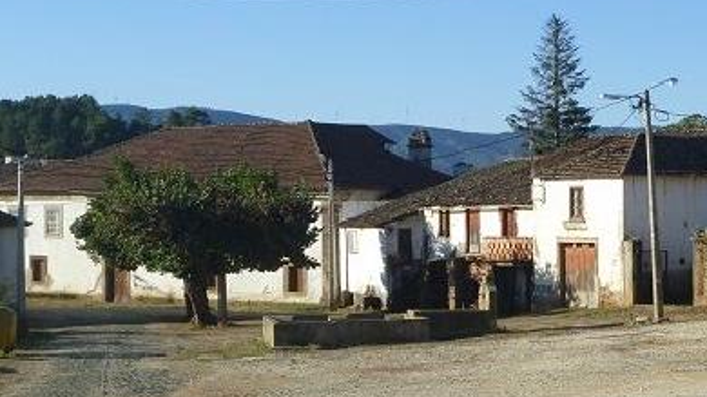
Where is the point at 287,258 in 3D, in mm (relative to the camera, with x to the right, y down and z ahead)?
(-2176, 1977, 49917)

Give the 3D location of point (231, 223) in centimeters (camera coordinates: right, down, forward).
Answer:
(-394, 82, 4886)

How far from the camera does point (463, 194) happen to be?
5766cm

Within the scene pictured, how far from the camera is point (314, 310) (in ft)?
188

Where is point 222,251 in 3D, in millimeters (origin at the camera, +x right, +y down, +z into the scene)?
(-4187, 1680, 48415)

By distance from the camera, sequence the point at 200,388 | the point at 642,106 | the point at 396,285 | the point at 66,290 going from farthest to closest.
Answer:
the point at 66,290
the point at 396,285
the point at 642,106
the point at 200,388

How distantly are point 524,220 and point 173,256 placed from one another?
13219 millimetres

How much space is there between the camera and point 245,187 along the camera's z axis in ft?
163

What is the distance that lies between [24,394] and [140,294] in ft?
142

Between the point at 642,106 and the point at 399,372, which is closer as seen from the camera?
the point at 399,372

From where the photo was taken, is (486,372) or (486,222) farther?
(486,222)

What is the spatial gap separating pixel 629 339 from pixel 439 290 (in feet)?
77.7

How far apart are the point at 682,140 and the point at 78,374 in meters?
28.2

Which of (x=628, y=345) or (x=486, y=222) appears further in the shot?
(x=486, y=222)

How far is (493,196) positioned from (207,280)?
12054 millimetres

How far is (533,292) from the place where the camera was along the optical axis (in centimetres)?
5255

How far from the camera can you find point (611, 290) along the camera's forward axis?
49.0 meters

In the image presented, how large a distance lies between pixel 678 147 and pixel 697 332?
61.2 ft

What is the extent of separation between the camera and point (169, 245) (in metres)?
48.1

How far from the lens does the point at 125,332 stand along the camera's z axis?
4664 cm

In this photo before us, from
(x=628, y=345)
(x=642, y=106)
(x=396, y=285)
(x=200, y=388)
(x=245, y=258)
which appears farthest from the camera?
(x=396, y=285)

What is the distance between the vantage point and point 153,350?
123 feet

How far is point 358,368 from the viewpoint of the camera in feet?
96.6
